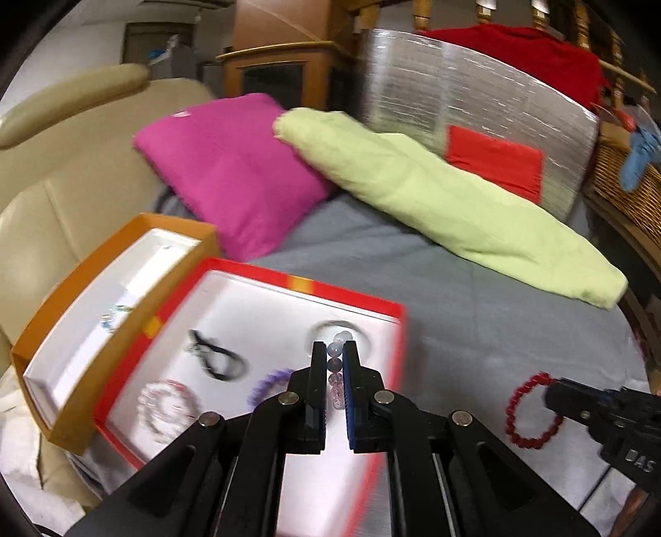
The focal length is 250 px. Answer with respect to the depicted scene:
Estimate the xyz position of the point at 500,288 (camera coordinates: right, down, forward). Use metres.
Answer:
(0.299, 0.009, 0.374)

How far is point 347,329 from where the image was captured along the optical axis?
0.28 meters

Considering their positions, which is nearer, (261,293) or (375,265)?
(261,293)

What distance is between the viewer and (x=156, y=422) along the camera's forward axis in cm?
18.1

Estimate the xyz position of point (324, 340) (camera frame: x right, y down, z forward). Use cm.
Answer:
(-0.5, 6.2, 26.9)

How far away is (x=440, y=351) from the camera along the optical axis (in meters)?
0.27

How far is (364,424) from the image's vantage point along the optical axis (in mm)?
71

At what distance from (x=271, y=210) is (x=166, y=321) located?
23.5 centimetres

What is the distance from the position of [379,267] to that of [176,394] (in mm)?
319

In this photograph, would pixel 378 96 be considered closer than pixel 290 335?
No

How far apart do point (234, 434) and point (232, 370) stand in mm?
184

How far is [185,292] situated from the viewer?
29.1 centimetres

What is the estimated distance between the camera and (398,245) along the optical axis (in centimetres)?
42.8

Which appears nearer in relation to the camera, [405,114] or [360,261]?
[360,261]

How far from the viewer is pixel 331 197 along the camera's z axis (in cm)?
49.1

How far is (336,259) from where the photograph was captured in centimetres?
38.3

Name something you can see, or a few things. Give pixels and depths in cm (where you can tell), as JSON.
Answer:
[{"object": "orange box", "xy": [83, 305]}, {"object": "pale beaded bracelet", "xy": [337, 374]}, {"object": "pink pillow", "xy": [235, 169], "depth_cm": 36.5}]

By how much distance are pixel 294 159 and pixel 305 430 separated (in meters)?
0.45
